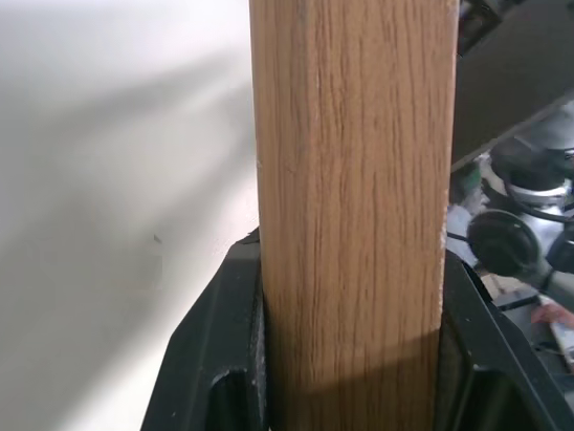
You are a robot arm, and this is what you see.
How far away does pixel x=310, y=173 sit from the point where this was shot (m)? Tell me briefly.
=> Pixel x=310, y=173 is at a depth of 0.062 meters.
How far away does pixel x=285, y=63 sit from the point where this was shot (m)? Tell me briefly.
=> Pixel x=285, y=63 is at a depth of 0.062 meters.
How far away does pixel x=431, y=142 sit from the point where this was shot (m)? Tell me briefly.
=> Pixel x=431, y=142 is at a depth of 0.062 meters.
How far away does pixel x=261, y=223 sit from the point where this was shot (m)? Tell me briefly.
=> Pixel x=261, y=223 is at a depth of 0.069 meters.
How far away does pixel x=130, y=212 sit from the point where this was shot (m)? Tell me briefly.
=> Pixel x=130, y=212 is at a depth of 0.215 meters.
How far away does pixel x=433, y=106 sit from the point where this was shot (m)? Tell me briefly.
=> Pixel x=433, y=106 is at a depth of 0.062 meters.
